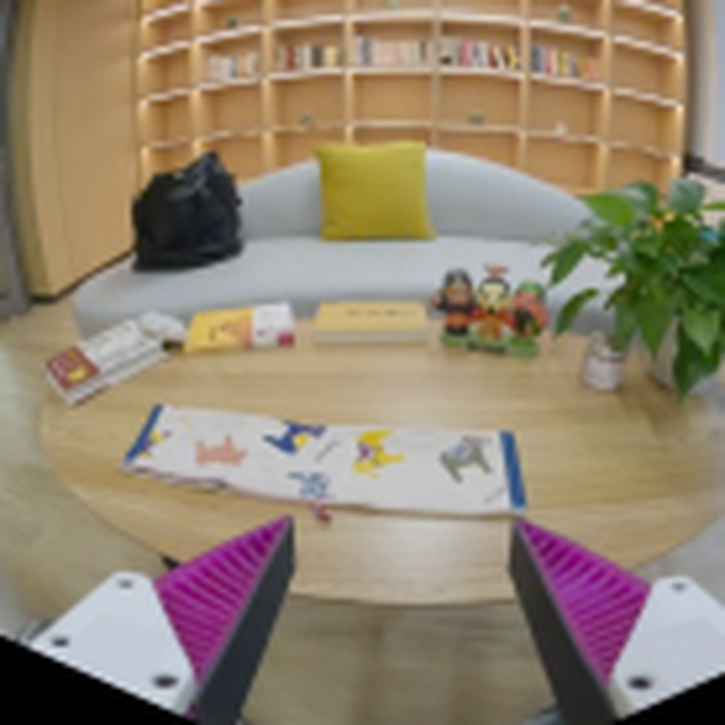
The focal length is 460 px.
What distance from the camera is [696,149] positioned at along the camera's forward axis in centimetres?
225.3

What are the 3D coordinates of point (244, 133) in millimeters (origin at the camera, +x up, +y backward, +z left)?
(1570, -2843, 853)

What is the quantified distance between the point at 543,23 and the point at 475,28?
0.475m

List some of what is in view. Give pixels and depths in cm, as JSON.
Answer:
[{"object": "yellow cushion", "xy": [370, 191], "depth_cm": 157.3}, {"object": "potted green plant", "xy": [685, 275], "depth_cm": 46.9}, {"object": "black bag", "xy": [186, 218], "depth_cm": 128.9}, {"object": "patterned towel", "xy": [323, 449], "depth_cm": 55.6}, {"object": "wooden table", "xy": [407, 543], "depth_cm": 43.7}]

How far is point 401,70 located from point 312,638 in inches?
117.03

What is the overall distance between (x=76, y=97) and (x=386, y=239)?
2.295 metres

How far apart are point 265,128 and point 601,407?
2.917 metres

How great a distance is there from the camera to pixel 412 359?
758 millimetres

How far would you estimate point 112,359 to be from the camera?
0.708 meters

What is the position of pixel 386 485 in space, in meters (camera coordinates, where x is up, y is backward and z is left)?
(-0.139, -0.506, -0.025)

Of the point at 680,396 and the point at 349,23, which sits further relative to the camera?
the point at 349,23

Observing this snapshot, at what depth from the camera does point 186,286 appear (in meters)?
1.239

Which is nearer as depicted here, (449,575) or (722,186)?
(449,575)

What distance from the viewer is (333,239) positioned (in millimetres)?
1615

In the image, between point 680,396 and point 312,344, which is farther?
point 312,344

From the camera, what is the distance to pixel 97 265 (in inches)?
106.13

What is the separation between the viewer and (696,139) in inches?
87.55

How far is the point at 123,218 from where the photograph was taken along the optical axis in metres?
2.878
